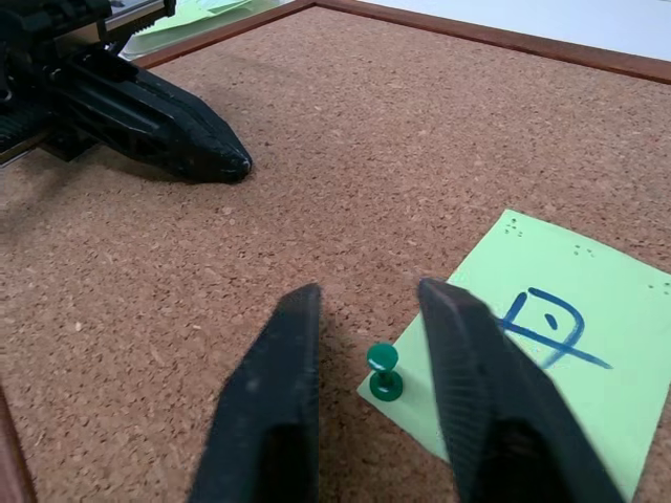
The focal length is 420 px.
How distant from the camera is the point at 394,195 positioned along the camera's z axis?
0.143m

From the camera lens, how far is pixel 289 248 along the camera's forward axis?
5.09 inches

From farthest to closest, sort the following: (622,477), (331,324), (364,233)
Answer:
(364,233), (331,324), (622,477)

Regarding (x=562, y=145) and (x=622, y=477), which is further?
(x=562, y=145)

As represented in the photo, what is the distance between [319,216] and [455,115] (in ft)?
0.270

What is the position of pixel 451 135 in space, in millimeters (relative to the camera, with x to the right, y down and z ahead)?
(48, -47, 166)

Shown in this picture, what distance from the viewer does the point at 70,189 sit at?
0.166m

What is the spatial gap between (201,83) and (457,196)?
6.39 inches

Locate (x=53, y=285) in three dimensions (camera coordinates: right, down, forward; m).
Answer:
(-0.087, 0.010, 0.128)

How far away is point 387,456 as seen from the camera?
8.5 centimetres

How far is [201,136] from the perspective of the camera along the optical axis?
0.148 meters

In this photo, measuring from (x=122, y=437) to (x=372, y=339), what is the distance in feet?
0.205

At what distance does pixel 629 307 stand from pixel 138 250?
143 mm

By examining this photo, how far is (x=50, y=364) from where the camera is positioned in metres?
0.108

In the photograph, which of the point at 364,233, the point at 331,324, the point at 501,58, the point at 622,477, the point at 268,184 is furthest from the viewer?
the point at 501,58

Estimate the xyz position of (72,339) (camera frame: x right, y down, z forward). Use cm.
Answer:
(-7.1, 2.4, 11.3)

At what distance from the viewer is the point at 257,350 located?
0.073 m

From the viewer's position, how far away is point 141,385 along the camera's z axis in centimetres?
10.1

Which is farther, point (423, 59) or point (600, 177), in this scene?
point (423, 59)

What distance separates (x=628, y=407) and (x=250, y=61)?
24.1 centimetres

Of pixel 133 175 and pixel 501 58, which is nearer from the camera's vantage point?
pixel 133 175

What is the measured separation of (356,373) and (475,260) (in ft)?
0.160

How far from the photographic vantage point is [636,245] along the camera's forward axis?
117mm
